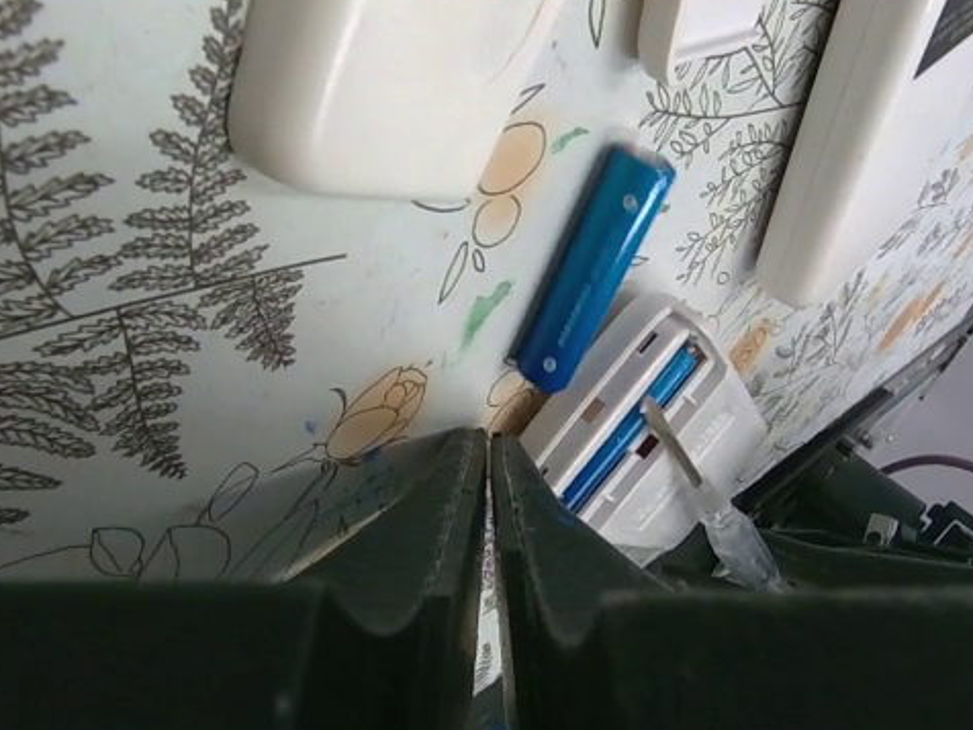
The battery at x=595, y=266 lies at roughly 13.0 centimetres from the camera.
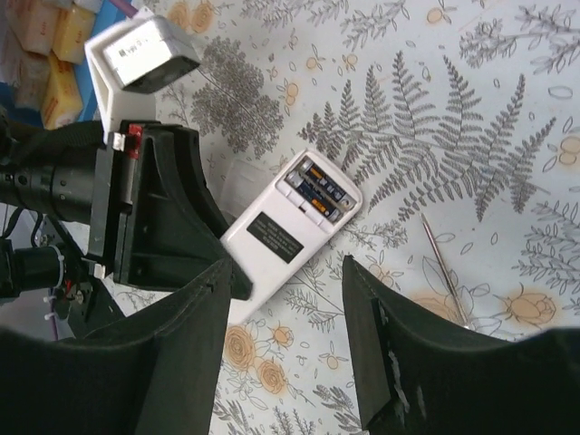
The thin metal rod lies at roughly 20.8 centimetres from the camera.
